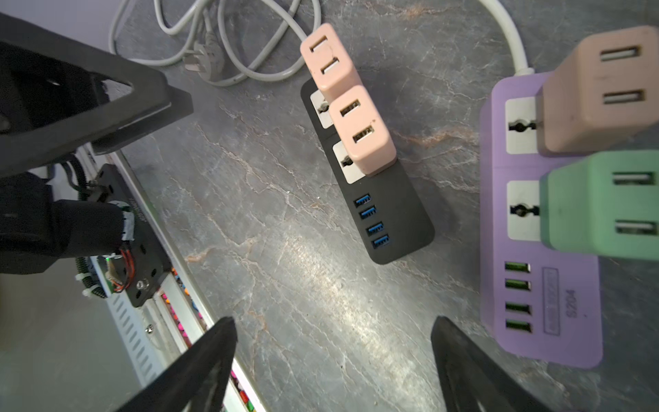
Input: For a narrow frame that holds only half the photo, right or left, which half should go in so the purple power strip is included?
Output: Right
Input: If y counts upward from the bottom of the image, does min(y of the purple power strip, y of the green plug) equal the y of the purple power strip?
Output: Yes
Input: Trimming the image from the bottom edge upward, which of the green plug or the purple power strip stays visible longer?
Output: The green plug
